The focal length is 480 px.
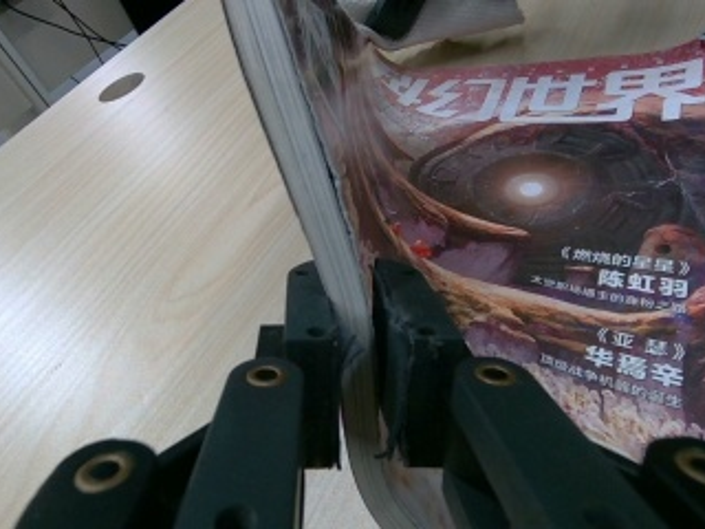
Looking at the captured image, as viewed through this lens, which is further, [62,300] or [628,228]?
[62,300]

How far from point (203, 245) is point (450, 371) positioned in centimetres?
20.7

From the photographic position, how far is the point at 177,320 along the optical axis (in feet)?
0.733

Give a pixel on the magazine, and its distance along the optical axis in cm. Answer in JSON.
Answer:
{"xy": [551, 188], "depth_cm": 20.6}

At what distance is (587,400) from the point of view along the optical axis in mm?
138

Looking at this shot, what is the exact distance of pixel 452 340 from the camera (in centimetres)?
7.5

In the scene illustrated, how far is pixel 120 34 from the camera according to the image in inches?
83.59

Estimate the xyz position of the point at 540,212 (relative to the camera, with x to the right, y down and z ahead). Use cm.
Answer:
(7.4, -2.1, 19.7)

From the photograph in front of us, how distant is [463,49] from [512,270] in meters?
0.198

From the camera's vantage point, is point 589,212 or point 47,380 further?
point 47,380

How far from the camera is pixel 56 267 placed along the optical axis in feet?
0.916

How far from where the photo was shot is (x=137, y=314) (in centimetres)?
23.3

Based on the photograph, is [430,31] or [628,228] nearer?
[628,228]

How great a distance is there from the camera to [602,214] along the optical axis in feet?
0.622

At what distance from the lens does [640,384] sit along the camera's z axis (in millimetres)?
138

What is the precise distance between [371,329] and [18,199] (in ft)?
1.247

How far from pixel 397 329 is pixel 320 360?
0.014 m

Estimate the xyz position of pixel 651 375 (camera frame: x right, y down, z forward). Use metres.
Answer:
(0.083, 0.031, 0.140)
